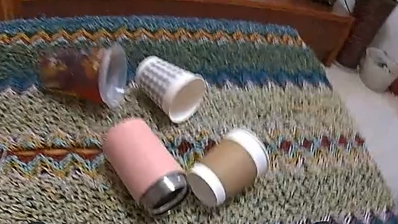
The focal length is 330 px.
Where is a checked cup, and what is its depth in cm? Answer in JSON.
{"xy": [169, 88], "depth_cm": 42.0}
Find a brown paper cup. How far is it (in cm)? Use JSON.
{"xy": [228, 166], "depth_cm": 35.8}
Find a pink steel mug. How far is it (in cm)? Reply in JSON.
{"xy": [142, 166], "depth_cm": 34.2}
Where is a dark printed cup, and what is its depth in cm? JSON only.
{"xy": [73, 72], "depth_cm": 41.7}
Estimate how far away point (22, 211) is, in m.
0.344
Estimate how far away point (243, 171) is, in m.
0.362
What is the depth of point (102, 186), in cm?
38.2
